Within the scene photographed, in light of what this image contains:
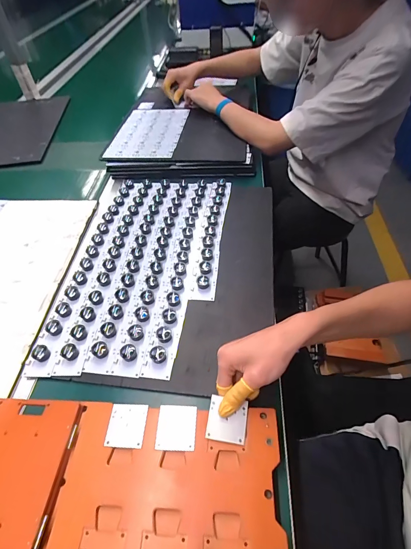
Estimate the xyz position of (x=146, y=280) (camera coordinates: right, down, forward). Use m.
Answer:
(-0.105, 0.010, 0.543)

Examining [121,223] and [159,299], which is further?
[121,223]

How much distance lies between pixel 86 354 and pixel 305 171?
0.775 metres

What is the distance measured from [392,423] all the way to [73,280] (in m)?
0.582

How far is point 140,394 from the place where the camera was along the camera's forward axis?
0.424 meters

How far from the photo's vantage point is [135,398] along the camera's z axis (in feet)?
1.381

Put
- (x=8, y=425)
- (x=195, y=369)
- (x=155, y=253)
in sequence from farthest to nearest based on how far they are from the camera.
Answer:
1. (x=155, y=253)
2. (x=195, y=369)
3. (x=8, y=425)

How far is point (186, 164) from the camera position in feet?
2.443

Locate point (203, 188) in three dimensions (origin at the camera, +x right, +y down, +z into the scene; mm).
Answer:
(-4, -196, 704)

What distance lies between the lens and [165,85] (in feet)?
3.009

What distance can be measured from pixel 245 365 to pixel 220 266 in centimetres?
23.8

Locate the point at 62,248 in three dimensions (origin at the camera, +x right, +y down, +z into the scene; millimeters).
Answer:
(-285, -52, 614)

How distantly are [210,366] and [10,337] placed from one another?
31.8cm

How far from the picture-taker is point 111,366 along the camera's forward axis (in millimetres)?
446

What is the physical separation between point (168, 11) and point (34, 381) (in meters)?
1.598

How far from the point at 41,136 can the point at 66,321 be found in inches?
36.22

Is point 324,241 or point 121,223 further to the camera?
point 324,241

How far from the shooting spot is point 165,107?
0.923 m

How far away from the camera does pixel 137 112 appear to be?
0.918 m

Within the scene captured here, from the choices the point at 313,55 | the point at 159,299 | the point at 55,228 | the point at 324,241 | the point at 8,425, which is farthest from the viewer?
the point at 324,241

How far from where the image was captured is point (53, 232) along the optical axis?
0.640 m

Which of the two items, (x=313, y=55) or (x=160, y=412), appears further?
(x=313, y=55)

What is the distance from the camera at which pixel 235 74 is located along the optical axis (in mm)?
977
